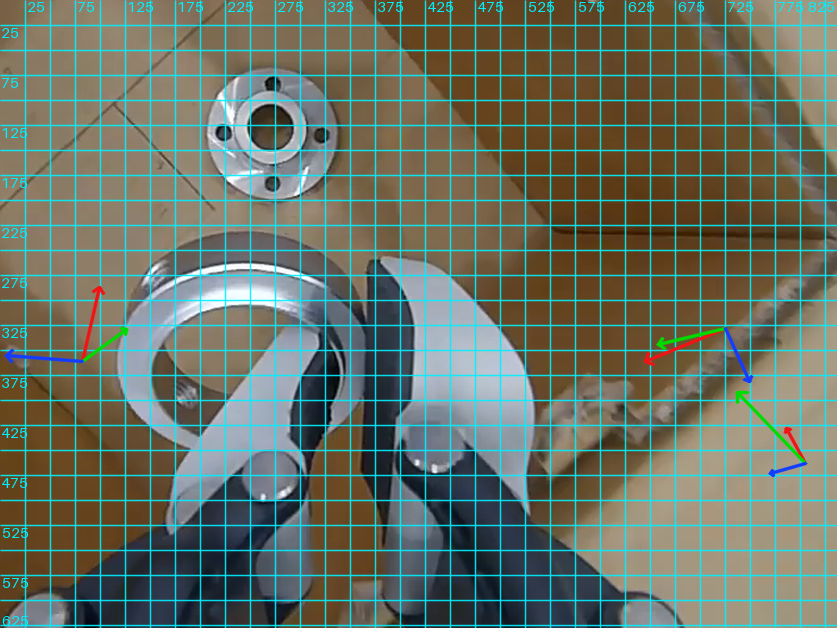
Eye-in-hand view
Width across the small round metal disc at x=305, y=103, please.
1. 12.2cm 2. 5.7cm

2

